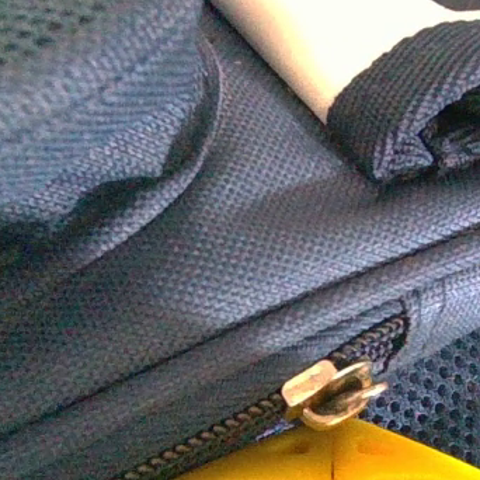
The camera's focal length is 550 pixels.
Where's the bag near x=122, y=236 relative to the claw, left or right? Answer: left
